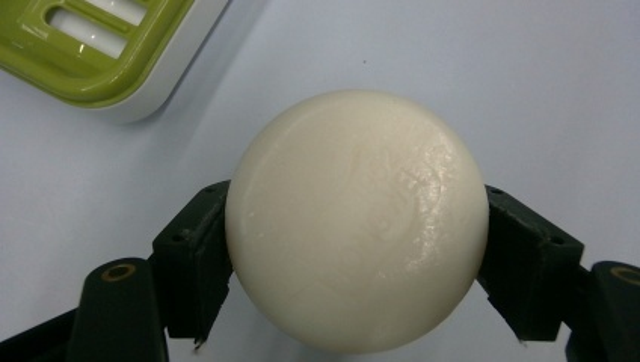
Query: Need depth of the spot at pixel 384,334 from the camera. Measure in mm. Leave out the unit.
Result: 70
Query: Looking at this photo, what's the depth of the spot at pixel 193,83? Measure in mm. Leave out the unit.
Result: 152
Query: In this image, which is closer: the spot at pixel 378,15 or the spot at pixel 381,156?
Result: spot at pixel 381,156
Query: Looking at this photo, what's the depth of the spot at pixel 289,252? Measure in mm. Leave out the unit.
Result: 72
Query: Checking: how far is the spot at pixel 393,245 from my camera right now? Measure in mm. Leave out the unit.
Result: 71
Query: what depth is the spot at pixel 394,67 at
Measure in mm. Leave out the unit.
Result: 154
